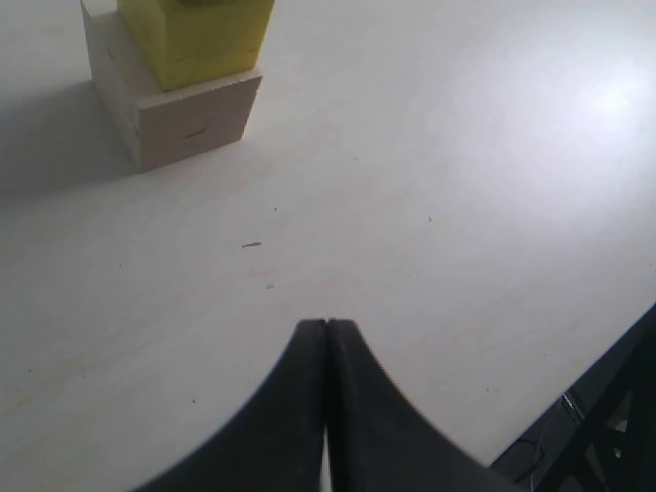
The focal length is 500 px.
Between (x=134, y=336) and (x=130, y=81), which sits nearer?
(x=130, y=81)

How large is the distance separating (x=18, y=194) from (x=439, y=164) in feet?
1.05

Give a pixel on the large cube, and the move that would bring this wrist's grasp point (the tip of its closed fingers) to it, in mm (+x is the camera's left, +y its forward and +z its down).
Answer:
(196, 117), offset (84, 202, -99)

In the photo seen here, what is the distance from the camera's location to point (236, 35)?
27.7cm

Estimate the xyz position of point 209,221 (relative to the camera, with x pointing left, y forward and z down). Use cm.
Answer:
(8.2, 35.6, -0.1)

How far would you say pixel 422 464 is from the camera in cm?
6.4

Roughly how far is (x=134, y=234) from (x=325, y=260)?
0.439ft

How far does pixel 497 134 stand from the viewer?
478 millimetres

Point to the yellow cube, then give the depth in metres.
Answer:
[200, 42], 0.267 metres

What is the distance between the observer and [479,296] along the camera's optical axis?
406mm

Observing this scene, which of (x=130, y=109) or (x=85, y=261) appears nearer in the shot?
(x=130, y=109)

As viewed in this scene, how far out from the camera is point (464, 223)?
16.86 inches

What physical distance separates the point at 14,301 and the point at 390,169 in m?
0.28

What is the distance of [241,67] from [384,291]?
19.0cm

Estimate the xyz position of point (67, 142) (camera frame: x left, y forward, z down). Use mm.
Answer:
(175, 344, -54)

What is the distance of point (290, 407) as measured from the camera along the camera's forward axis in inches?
3.10

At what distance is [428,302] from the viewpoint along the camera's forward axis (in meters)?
0.39

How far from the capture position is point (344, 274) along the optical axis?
1.232ft

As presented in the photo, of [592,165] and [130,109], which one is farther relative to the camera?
[592,165]
